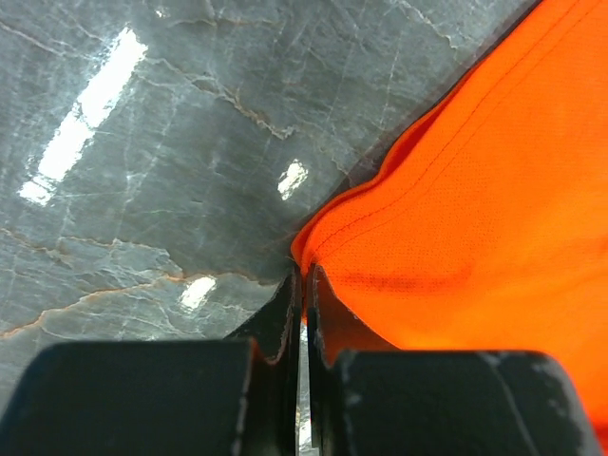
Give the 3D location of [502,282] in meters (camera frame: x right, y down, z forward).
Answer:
(0.093, 0.026, 0.178)

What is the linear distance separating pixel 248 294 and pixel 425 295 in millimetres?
80

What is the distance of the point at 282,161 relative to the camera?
13.1 centimetres

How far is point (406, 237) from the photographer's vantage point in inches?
6.13

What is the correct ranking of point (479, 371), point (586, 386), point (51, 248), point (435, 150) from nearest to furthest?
point (479, 371)
point (51, 248)
point (435, 150)
point (586, 386)

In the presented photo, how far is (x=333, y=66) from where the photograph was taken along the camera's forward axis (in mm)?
122

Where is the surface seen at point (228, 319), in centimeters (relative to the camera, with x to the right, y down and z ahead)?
(-3.3, 3.7, 15.3)

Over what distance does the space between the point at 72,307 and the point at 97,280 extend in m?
0.01

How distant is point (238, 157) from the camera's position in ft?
0.41

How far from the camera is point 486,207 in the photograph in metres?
0.16

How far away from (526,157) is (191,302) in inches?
5.90

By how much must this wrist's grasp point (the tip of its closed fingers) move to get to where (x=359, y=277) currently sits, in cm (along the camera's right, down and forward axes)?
(2.3, 0.2, 0.9)

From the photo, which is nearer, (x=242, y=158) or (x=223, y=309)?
(x=242, y=158)

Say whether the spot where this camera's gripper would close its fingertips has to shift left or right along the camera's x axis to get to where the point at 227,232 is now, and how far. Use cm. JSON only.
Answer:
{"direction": "left", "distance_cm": 2.8}

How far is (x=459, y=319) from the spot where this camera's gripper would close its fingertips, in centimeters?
8.6

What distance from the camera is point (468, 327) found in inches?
7.32

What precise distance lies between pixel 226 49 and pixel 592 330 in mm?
250

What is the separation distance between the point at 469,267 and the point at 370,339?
11.0cm

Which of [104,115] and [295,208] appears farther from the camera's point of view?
[295,208]

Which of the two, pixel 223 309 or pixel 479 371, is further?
pixel 223 309

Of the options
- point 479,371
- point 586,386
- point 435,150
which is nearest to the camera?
point 479,371

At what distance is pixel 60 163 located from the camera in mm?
113

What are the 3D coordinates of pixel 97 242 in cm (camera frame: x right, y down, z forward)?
(-7.2, 0.5, 12.6)

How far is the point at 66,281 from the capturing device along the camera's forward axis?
0.13 m

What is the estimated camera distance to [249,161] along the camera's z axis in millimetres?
128

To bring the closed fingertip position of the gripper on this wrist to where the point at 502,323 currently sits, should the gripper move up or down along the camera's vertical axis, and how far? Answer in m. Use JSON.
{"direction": "down", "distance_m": 0.030}

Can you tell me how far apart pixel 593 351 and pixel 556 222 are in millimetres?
115
